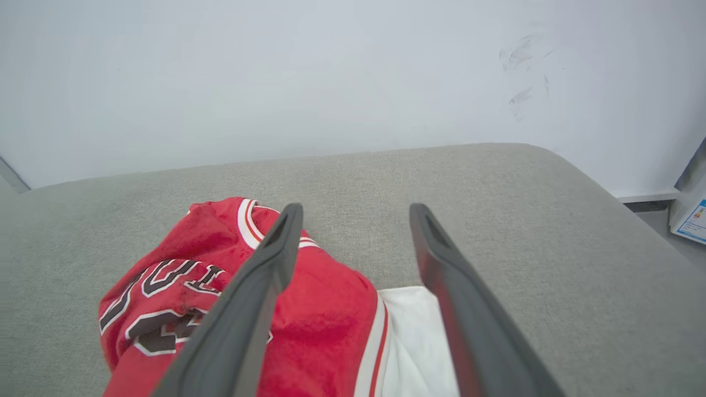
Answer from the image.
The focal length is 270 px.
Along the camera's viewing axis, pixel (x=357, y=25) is 0.51 metres out.
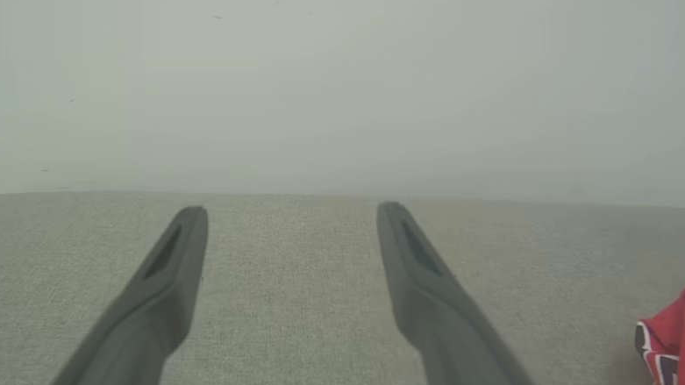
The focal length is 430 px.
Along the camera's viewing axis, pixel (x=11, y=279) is 0.30 metres out.
